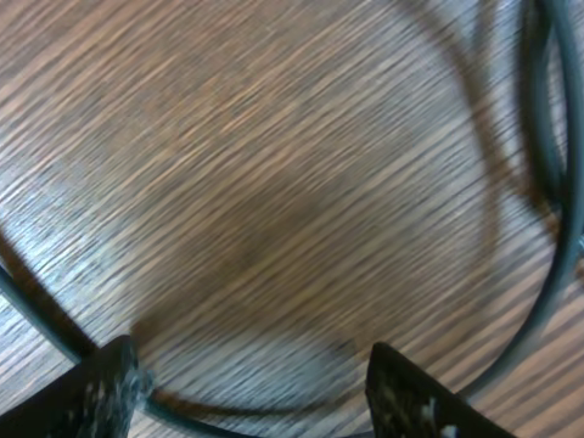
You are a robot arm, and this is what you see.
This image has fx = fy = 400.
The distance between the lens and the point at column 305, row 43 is 9 cm.
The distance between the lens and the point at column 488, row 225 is 10 cm.
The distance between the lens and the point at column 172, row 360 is 10 cm.
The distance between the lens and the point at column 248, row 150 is 9 cm.
